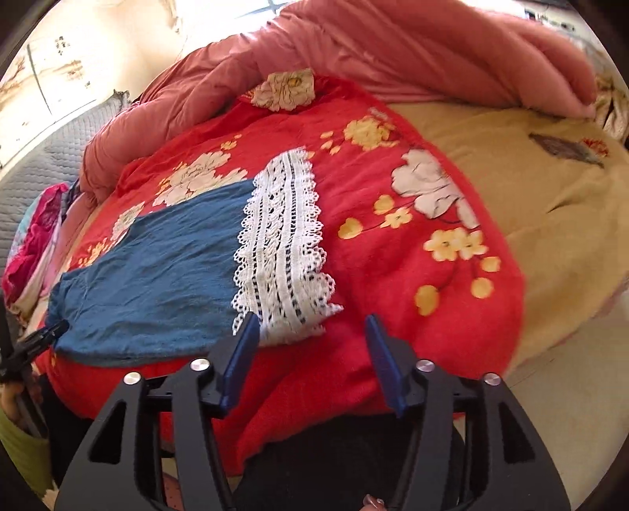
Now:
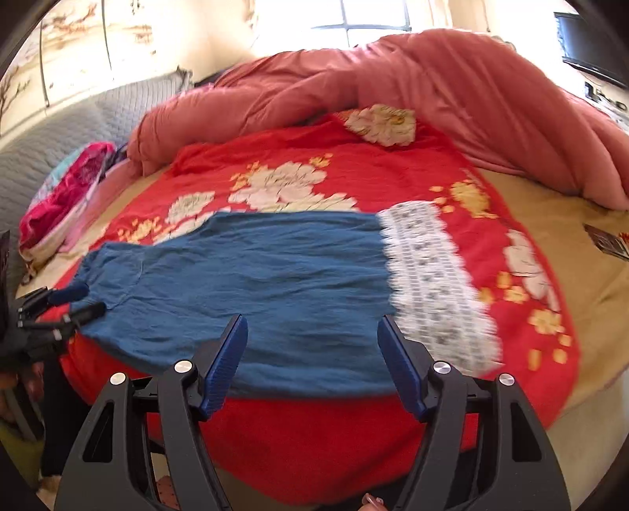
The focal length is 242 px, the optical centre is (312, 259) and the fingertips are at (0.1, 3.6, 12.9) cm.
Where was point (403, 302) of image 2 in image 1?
[244, 254]
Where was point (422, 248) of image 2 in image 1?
[274, 196]
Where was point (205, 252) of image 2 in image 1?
[126, 256]
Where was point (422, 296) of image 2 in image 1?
[260, 244]
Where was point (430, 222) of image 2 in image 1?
[293, 168]
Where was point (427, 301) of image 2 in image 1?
[263, 248]
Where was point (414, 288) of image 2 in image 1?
[256, 238]
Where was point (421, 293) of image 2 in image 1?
[260, 241]
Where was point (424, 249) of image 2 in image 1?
[276, 196]
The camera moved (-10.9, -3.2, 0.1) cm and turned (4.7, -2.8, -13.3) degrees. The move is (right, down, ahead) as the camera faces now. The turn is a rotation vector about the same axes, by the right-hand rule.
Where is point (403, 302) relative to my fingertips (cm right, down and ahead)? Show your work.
Match in image 1: (244, 254)
Lens distortion: small
Without the rotation = (244, 254) rotated by (-4.7, 2.8, 13.3) degrees = (257, 260)
Parallax in x = 257 − 403 = -146 px
Pixels from centre = 257 − 312 = -55 px
Depth = (focal length × move right − pixels from centre × move ahead) ÷ parallax = (242 × (-10.9) − (-55) × 0.1) ÷ (-146) = (-2637.8 − (-5.5)) ÷ (-146) = -2632.3 ÷ (-146) = 18.0 cm
Right of the camera ≈ 7.2 cm
Down from the camera ≈ 3.4 cm
From the fingertips = (right, down, depth) − fingertips = (7.2, 3.4, 18.0) − (0.1, 3.6, 12.9) = (7.1, -0.2, 5.1) cm
Between the fingers? no
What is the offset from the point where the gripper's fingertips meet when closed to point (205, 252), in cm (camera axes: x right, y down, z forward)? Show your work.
Match in image 1: (126, 256)
Lens distortion: too large to triangulate
Depth ≈ 26.3 cm
Right of the camera ≈ -12.6 cm
Down from the camera ≈ -0.7 cm
From the fingertips = (right, down, depth) − fingertips = (-12.6, -0.7, 26.3) − (0.1, 3.6, 12.9) = (-12.7, -4.3, 13.4) cm
Between the fingers? no
